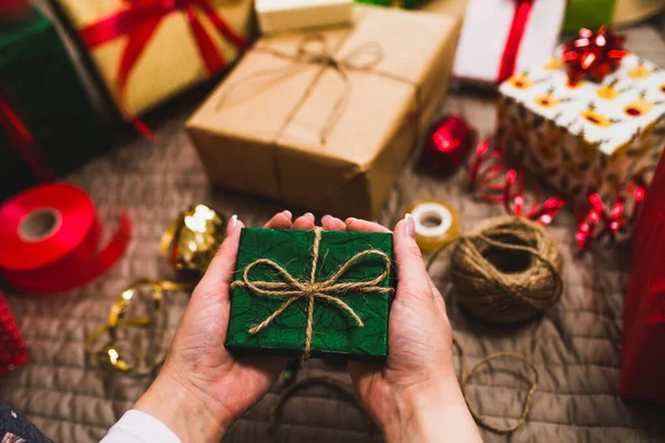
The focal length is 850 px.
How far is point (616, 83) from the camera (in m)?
0.81
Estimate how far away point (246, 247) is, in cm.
67.0
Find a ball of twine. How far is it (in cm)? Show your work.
Position in the image: (507, 270)
Edge pixels: (451, 267), (560, 272)
Span in the image = sqrt((560 - 451)**2 + (272 - 267)**2) = 109 px
Physical span ~ 9.5 cm
Depth = focal length * physical span / span in the image = 850 * 9.5 / 109 = 74.1 cm
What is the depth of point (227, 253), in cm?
68.3
